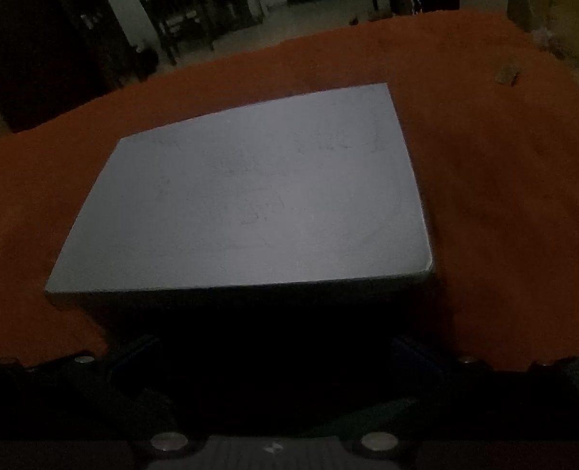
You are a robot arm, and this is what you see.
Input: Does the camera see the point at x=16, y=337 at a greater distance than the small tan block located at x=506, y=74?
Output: no
